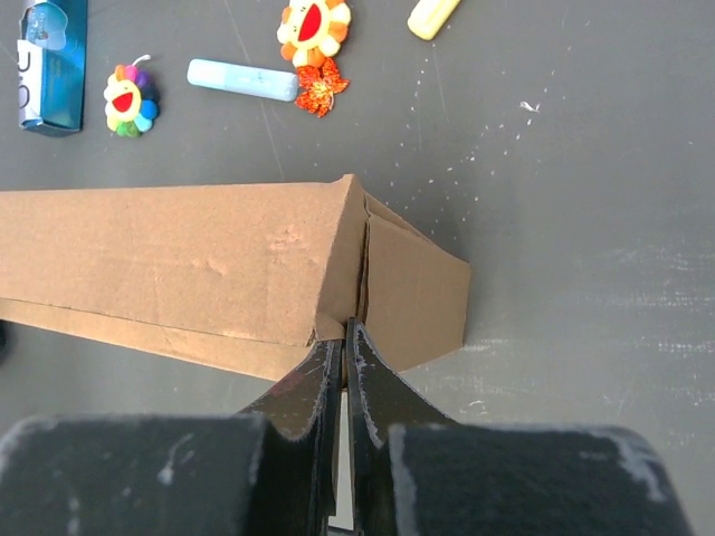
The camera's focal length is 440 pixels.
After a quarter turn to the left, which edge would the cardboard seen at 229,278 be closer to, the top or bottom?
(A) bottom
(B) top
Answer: A
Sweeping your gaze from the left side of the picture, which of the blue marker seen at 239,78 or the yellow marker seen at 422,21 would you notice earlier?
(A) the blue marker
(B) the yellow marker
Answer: A
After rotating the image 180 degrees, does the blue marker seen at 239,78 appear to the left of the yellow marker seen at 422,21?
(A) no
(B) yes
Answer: A
